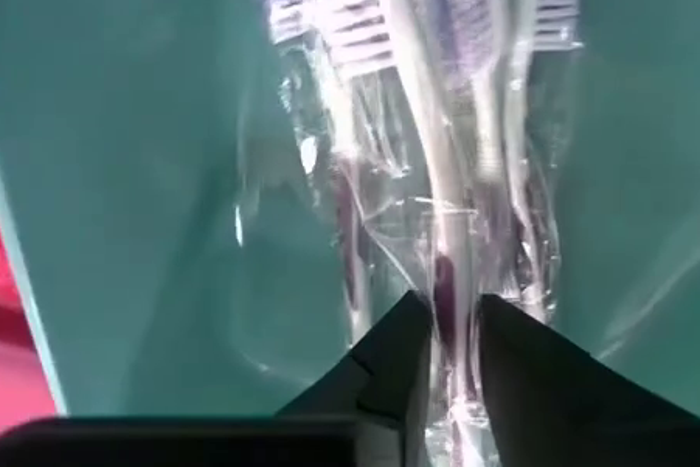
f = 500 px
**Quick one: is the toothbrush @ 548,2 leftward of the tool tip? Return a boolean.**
false

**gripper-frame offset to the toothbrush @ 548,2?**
right: 21 mm, then up: 64 mm, then forward: 25 mm

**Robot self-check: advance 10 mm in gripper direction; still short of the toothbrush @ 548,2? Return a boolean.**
true

